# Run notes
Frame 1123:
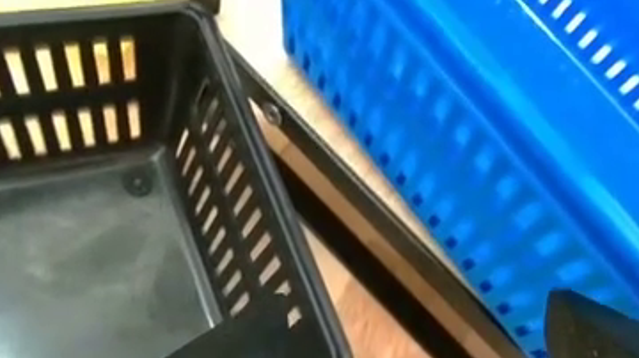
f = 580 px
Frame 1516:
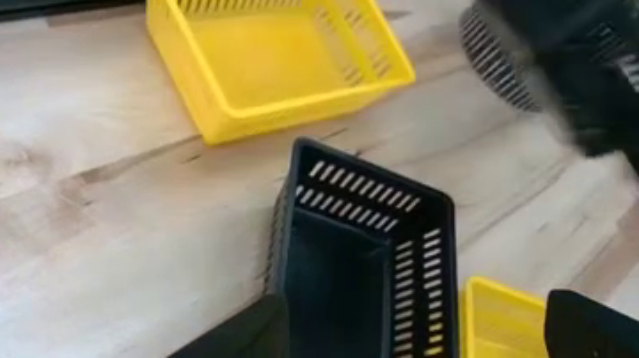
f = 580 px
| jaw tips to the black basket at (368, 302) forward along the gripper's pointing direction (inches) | 9.0 |
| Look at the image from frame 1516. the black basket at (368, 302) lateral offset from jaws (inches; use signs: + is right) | -0.3 |
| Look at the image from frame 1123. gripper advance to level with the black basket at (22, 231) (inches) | 2.2 |
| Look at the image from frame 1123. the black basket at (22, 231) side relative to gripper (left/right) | left |
